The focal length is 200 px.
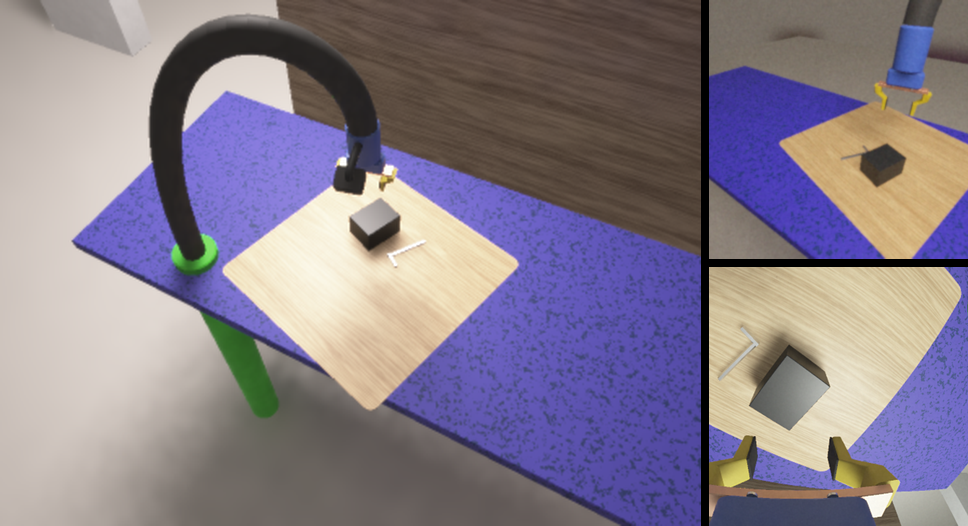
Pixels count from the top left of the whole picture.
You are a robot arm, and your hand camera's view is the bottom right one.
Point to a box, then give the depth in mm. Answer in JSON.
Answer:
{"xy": [789, 388], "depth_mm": 220}

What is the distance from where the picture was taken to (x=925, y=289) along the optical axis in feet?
0.79

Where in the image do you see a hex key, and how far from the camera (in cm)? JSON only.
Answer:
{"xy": [742, 355], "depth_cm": 23.2}

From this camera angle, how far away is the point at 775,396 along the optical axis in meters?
0.22

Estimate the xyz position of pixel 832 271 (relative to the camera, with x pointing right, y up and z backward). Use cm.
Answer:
(-0.1, 15.6, -21.2)

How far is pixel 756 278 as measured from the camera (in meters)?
0.20

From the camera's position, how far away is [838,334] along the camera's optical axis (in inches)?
9.94

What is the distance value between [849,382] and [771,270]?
18.8 cm

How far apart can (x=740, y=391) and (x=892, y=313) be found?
24.6 centimetres

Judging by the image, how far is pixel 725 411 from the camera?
272 mm

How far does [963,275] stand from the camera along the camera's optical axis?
23.9 centimetres

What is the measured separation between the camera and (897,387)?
30.9 centimetres

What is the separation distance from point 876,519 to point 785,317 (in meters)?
0.76

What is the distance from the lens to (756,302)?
21.1 cm

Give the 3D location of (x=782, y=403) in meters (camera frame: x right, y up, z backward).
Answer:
(-0.067, -0.008, -0.226)

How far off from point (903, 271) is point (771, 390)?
0.24 m
